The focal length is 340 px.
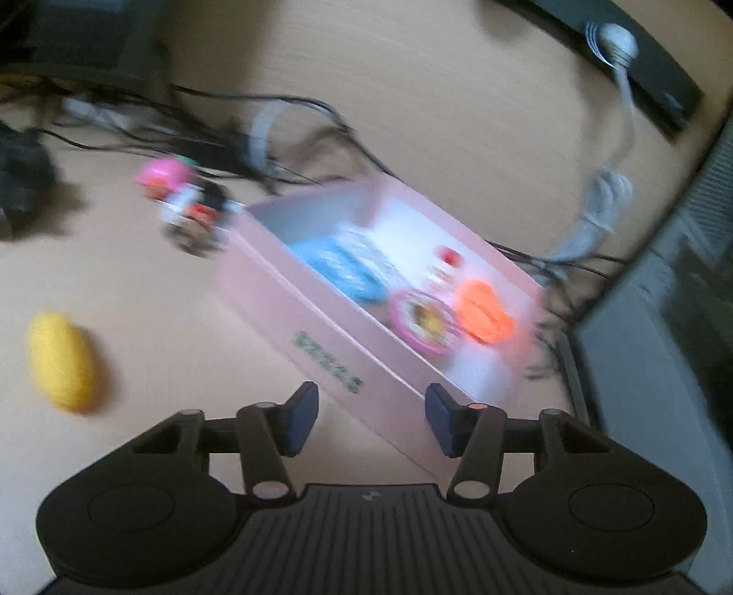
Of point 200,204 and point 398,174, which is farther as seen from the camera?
point 398,174

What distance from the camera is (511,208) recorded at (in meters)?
0.364

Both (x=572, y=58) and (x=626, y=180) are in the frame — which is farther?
(x=626, y=180)

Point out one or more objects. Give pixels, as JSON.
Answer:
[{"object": "corn", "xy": [60, 362]}, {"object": "grey case", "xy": [664, 343]}]

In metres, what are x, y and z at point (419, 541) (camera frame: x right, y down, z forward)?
(0.008, 0.036, 0.043)

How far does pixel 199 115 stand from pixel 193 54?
92 millimetres

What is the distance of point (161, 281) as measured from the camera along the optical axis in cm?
20.7

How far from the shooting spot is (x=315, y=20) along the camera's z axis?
278 mm

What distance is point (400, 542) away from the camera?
43 millimetres

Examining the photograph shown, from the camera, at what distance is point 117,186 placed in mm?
250

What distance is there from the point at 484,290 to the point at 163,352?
0.275 meters

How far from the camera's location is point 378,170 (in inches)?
14.64

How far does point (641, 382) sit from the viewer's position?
21.5 cm

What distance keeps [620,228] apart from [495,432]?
1.282 ft

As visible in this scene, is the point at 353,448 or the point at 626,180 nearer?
the point at 353,448

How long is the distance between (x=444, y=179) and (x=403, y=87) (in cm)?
11.6

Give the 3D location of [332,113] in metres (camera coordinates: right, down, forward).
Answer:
(-0.038, -0.194, 0.301)

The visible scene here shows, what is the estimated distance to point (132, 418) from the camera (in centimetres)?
13.9
